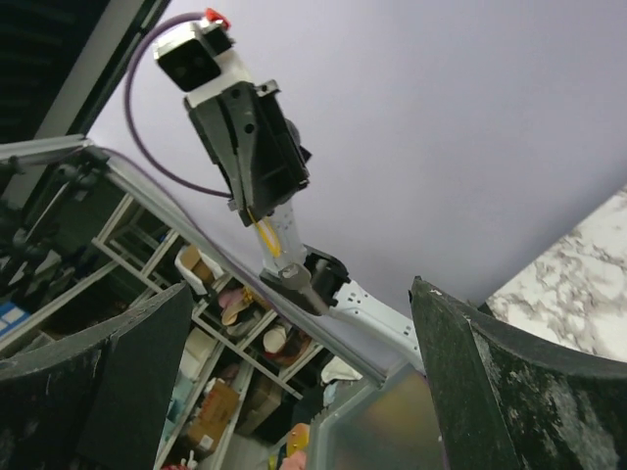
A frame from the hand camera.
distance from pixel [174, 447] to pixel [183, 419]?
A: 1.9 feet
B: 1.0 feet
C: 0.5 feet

C

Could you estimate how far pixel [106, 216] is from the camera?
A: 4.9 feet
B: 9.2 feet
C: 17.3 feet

B

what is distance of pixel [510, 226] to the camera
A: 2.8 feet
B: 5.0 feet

A

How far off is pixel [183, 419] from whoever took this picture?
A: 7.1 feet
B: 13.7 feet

A

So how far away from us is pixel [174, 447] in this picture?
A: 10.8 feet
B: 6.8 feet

B

